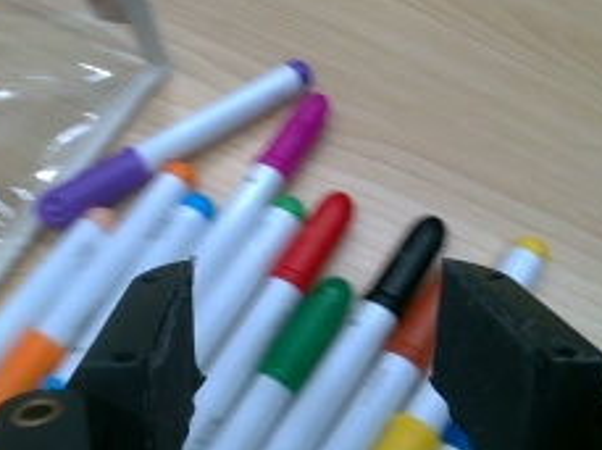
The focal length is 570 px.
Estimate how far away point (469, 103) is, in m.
0.266
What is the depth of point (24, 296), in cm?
20.9
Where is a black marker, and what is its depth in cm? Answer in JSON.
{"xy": [369, 309], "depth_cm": 20.6}
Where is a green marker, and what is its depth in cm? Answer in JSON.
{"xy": [290, 348], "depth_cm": 20.1}
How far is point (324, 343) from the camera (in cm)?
20.5
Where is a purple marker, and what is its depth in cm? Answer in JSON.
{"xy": [164, 146], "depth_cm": 23.7}
